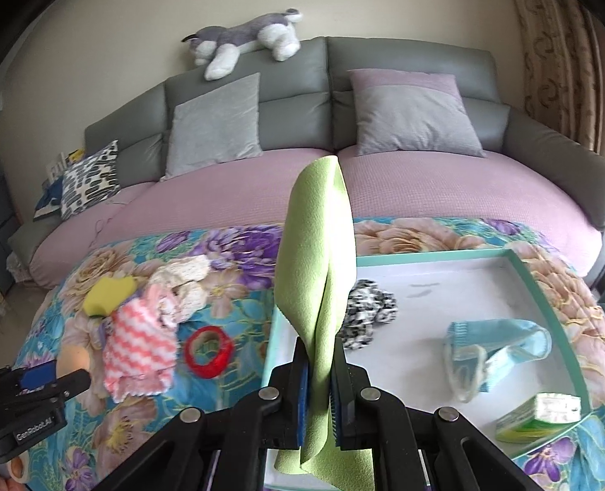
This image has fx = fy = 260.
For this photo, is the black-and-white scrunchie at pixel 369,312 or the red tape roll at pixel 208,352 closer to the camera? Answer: the black-and-white scrunchie
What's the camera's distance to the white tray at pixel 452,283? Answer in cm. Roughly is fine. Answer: about 26 cm
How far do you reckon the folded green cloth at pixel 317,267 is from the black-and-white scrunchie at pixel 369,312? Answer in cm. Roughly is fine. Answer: about 13 cm
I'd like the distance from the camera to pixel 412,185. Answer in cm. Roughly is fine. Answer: about 49 cm
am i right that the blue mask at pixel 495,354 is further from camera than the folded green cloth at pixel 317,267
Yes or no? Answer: yes
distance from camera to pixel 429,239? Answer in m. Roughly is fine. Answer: about 0.33 m
